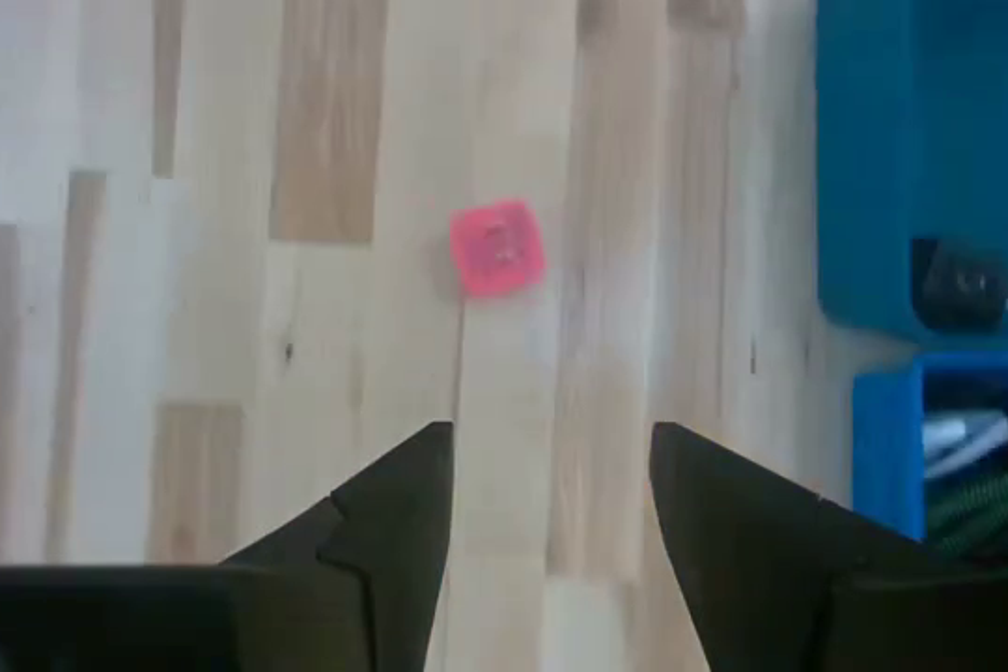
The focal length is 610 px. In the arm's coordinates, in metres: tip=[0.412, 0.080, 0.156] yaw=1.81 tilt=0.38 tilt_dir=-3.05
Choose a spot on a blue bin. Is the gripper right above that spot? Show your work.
Blue bin: pixel (952, 75)
Spot straight below the gripper: (500, 387)
Gap right in the picture ~ 0.226 m
Gap up in the picture ~ 0.153 m
Picture right, in the arm's axes = (cos(yaw), sin(yaw)) = (cos(1.81), sin(1.81)) = (-0.237, 0.972)
Picture up, in the arm's axes = (-sin(yaw), cos(yaw)) = (-0.972, -0.237)
Move = gap right * picture right + gap up * picture up = 0.226 * (-0.237, 0.972) + 0.153 * (-0.972, -0.237) = (-0.202, 0.183) m
Target = tip + move = (0.412, 0.080) + (-0.202, 0.183) = (0.210, 0.263) m
Distance to move = sqrt((-0.202)**2 + 0.183**2) = 0.273 m
Lined up (within 0.02 m)? 0.273 >= 0.02, so no
